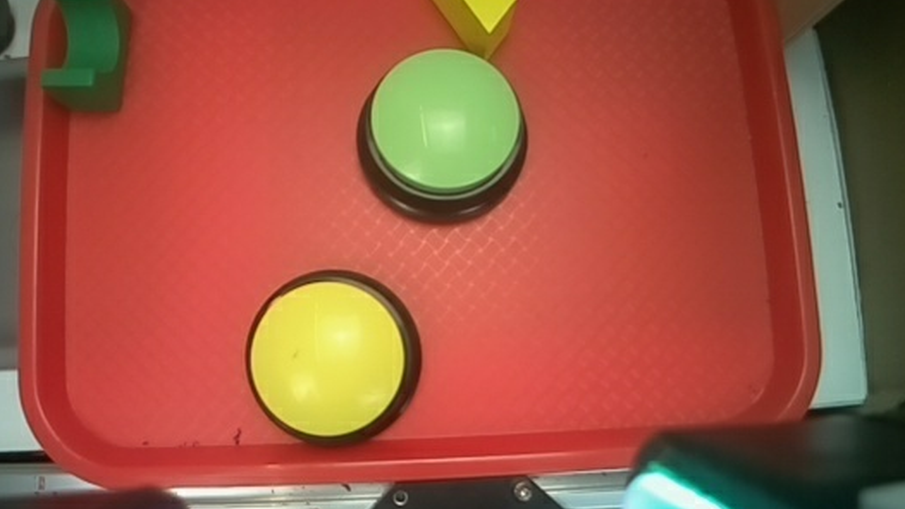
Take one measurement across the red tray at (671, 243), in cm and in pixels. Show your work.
Physical size ≈ 41.5 cm
Edge pixels: (22, 217), (799, 178)
Size in the image = √((799 - 22)² + (217 - 178)²) = 778 px
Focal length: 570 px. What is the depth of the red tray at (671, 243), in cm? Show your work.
Depth = focal length × physical size / size in the image = 570 × 41.5 / 778 = 30.4 cm
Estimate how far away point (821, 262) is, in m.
0.304
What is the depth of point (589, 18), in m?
0.313
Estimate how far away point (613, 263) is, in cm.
30.5
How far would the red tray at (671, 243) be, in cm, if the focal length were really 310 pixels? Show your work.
Depth = focal length × physical size / size in the image = 310 × 41.5 / 778 = 16.5 cm
